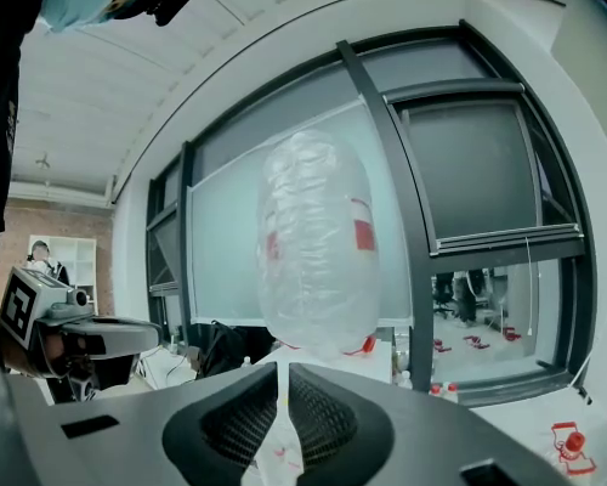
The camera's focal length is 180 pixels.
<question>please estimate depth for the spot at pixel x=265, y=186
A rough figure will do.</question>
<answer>The spot at pixel x=265, y=186 has a depth from the camera of 42 centimeters.</answer>
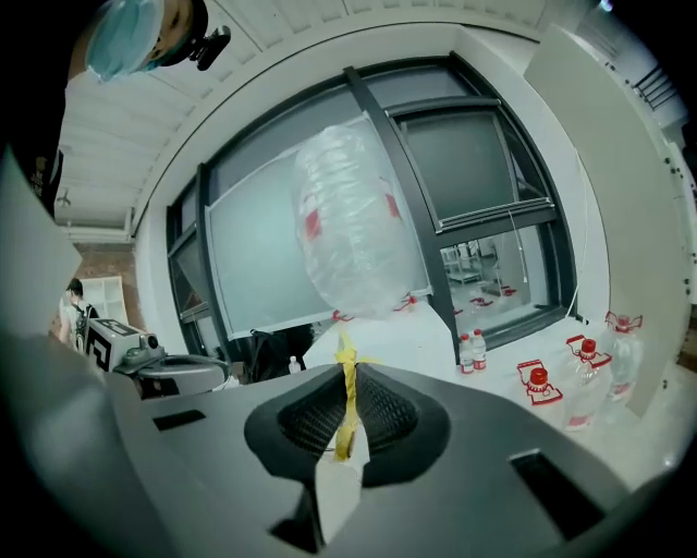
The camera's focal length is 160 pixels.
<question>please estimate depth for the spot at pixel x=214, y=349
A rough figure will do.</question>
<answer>The spot at pixel x=214, y=349 has a depth from the camera of 150 centimeters.</answer>
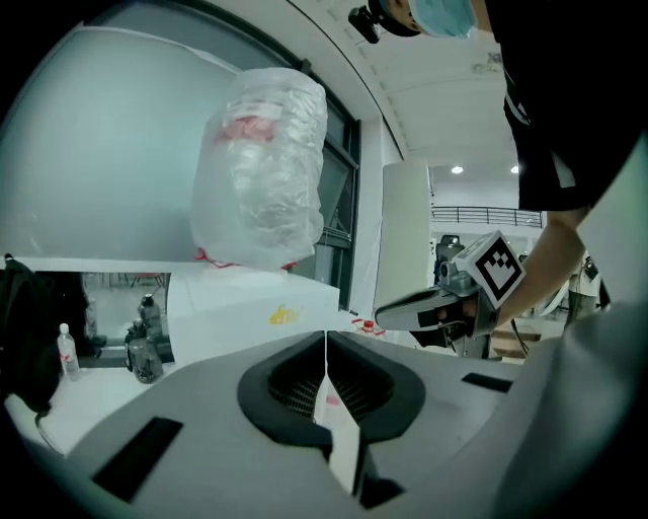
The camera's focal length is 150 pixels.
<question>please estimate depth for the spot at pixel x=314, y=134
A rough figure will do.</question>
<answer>The spot at pixel x=314, y=134 has a depth from the camera of 27 centimeters.</answer>
